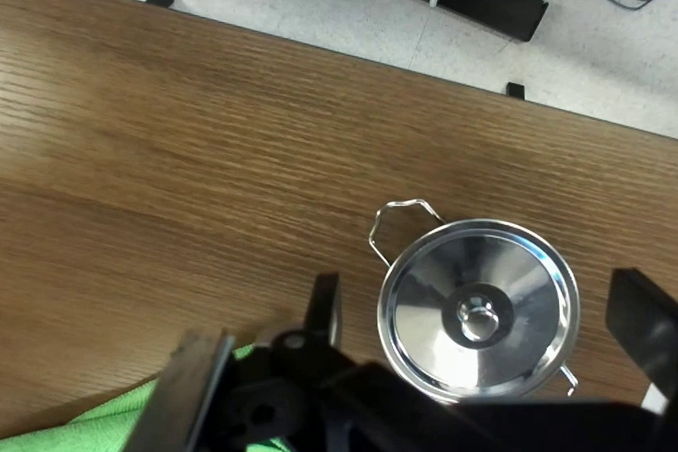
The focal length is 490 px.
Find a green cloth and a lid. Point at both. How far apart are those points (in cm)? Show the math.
Green cloth: at (71, 450), depth ≈ 29.6 cm
Lid: at (478, 299), depth ≈ 25.2 cm
Offset in the image plane ≈ 25.5 cm
Depth offset = 29.6 - 25.2 = 4.4 cm
Distance = √(offset in the image plane² + depth offset²) = √(25.5² + 4.4²) = 25.9 cm
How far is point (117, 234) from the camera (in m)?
0.288
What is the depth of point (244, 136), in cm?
27.1
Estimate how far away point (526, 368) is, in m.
0.257
